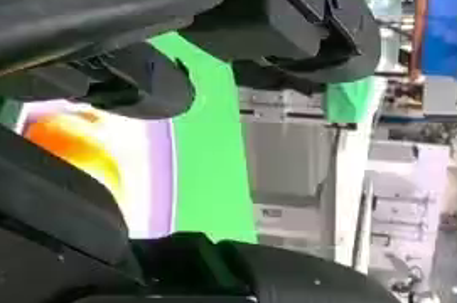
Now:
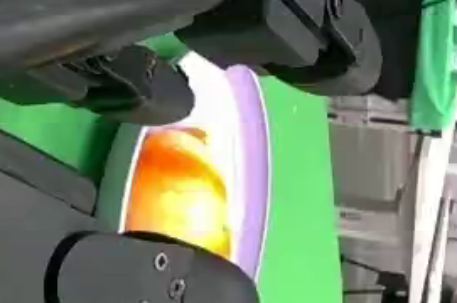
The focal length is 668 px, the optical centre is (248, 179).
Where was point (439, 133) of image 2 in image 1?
[354, 126]
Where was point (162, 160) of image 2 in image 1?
[50, 142]
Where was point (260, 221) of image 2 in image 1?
[167, 212]
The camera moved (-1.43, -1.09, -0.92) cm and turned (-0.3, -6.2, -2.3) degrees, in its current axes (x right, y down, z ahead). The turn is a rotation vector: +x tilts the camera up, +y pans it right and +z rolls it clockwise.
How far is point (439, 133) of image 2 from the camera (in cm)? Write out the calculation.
In image 1: (354, 126)
Lens distortion: small
Corrected for the turn = (354, 126) rotated by (0.3, 6.2, 2.3) degrees = (432, 127)
Shift in x = 432 - 439 = -7 px, too small to triangulate
Estimated depth ≈ 119.1 cm
